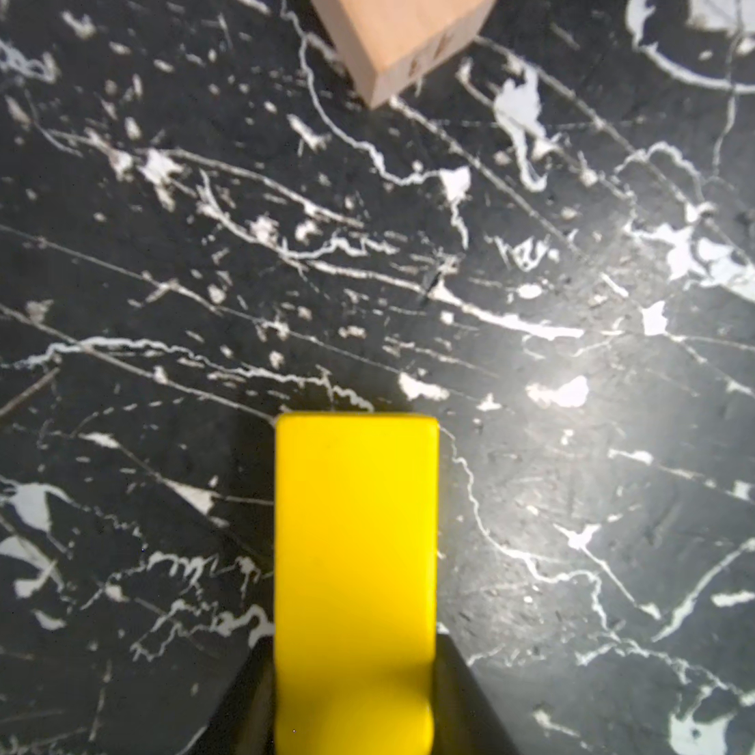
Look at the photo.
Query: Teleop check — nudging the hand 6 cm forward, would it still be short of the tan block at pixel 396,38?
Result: no
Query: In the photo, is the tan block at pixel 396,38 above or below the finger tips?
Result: In the photo, the tan block at pixel 396,38 is above the finger tips.
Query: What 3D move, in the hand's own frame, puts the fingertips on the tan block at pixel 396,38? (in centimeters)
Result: Move 0.6 cm right, 10.3 cm up and 3.0 cm forward.
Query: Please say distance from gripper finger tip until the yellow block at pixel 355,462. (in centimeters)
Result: The gap is 4.5 cm.
